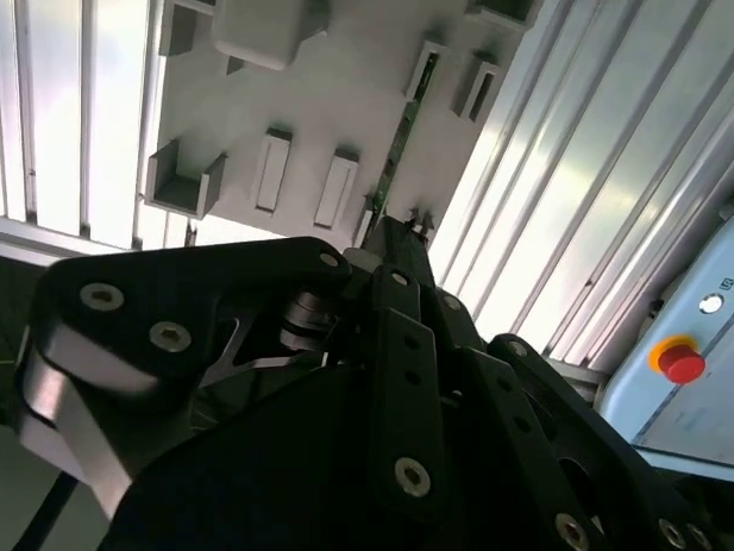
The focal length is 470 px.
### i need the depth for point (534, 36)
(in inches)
11.6 inches

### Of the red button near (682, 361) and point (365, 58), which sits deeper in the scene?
the red button near (682, 361)

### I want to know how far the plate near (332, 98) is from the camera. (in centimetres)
30.5 centimetres

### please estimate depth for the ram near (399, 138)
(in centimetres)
31.7 centimetres

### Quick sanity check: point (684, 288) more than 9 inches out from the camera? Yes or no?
yes

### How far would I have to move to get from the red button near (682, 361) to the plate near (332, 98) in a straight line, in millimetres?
320 millimetres

